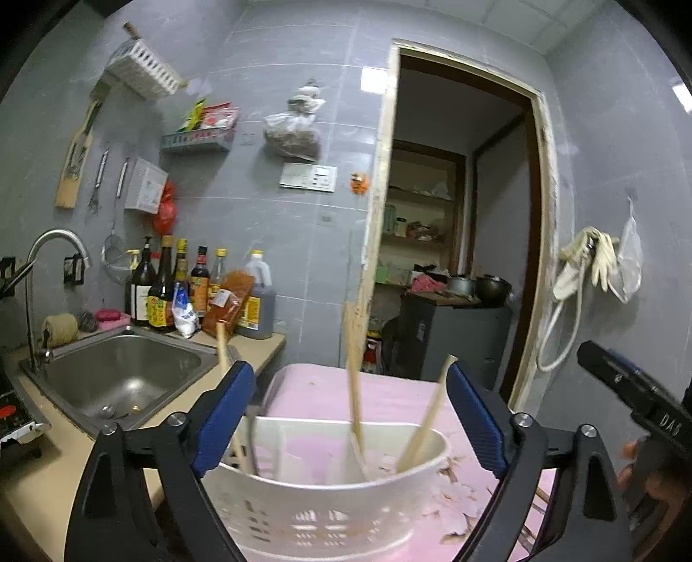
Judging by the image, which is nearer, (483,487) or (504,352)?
(483,487)

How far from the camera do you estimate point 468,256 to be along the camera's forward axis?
6.305 ft

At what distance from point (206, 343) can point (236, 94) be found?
905mm

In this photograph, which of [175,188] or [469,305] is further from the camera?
[469,305]

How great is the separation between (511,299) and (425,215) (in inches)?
44.43

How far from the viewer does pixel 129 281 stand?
608mm

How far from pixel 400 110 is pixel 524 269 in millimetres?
1600

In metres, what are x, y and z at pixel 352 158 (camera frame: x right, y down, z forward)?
(0.016, -0.432, 0.780)

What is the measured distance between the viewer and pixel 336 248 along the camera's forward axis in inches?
31.86

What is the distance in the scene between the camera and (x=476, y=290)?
137.0cm

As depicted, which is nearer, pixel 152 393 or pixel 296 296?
pixel 152 393

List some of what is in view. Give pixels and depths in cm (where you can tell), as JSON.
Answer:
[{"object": "steel sink", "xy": [121, 376]}, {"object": "open doorway", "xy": [459, 216], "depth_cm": 197.9}, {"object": "tap", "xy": [56, 233]}, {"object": "white slotted utensil holder", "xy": [329, 489], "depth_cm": 12.1}]

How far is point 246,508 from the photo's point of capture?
122 mm

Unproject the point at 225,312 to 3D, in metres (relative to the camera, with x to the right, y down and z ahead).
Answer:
(-0.333, 0.056, 0.672)

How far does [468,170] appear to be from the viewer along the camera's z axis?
1.919 meters

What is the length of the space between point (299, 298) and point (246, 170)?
0.470m

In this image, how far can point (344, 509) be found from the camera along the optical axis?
0.125 meters

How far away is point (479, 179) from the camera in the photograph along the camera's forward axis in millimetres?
1785
